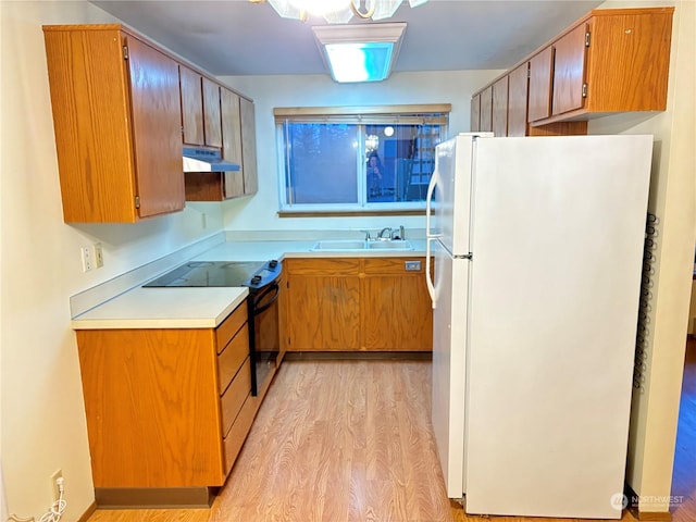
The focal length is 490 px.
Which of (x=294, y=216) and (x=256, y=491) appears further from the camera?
(x=294, y=216)

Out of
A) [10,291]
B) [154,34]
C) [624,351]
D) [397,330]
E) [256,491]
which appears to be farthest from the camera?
[397,330]

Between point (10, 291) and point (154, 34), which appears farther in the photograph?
point (154, 34)

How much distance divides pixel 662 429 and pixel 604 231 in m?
0.88

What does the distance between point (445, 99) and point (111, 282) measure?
2973 mm

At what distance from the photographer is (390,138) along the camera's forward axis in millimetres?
4238

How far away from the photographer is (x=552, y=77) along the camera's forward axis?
2.29 m

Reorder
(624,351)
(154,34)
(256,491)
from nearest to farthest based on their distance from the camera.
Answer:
(624,351), (256,491), (154,34)

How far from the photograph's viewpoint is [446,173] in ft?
7.11

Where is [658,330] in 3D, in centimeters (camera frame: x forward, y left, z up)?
(198, -125, -28)

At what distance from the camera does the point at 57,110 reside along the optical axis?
6.28 ft

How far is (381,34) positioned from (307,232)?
2005mm

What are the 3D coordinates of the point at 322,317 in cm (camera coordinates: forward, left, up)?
(378, 20, -43)

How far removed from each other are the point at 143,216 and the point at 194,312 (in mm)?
455

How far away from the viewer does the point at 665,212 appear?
191cm

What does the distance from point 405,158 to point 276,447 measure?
262cm

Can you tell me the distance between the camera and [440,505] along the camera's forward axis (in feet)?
7.29

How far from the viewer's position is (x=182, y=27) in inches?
107

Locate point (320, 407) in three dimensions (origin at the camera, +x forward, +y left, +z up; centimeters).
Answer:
(316, 18, -93)

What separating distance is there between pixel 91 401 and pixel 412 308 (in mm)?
2277

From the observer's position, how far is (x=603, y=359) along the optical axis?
2.00 m

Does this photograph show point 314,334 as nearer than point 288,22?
No

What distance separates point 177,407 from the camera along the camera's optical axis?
6.99ft
